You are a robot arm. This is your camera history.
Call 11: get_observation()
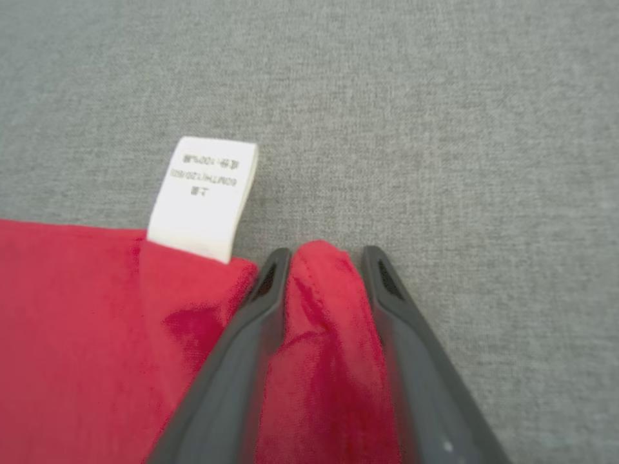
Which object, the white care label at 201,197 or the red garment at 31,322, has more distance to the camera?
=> The red garment
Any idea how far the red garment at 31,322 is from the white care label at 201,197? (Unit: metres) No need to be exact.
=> 0.08 m
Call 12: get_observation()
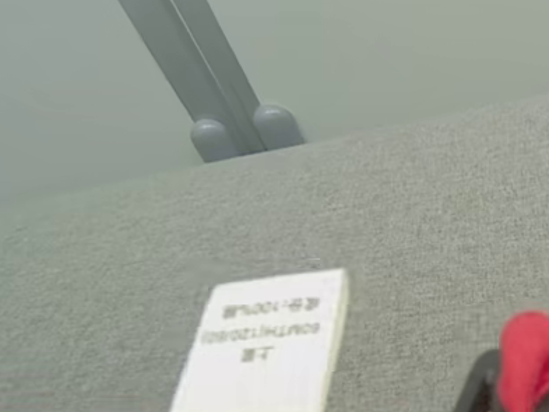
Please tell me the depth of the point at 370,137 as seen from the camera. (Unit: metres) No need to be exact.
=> 0.37 m
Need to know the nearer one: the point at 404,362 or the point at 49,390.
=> The point at 404,362
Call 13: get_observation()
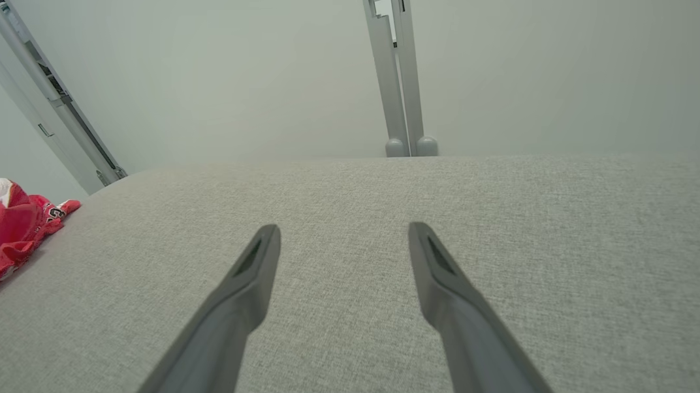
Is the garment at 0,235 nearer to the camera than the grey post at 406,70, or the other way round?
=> The garment
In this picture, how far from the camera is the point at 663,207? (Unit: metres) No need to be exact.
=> 0.21 m
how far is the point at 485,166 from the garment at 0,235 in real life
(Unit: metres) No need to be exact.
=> 0.55 m
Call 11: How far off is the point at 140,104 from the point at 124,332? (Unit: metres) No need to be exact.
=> 0.09 m
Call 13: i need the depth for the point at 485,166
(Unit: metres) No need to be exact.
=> 0.30 m
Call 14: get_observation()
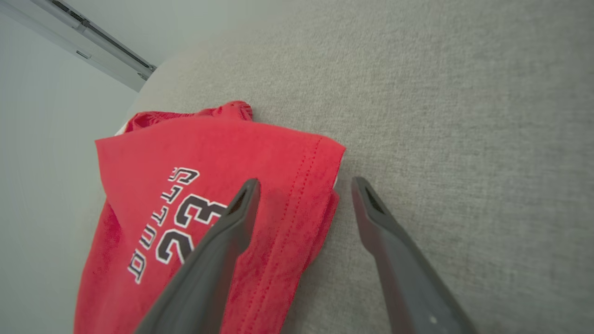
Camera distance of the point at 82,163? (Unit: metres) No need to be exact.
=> 0.72 m
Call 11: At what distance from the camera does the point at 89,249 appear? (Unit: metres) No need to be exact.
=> 0.11 m
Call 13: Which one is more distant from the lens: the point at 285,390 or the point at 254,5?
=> The point at 254,5
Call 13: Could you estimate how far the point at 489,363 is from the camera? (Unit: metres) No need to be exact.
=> 0.07 m
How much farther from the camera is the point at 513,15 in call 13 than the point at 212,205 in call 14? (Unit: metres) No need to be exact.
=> 0.38 m
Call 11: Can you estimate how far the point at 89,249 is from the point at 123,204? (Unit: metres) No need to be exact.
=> 0.02 m
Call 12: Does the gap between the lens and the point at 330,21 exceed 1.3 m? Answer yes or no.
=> No
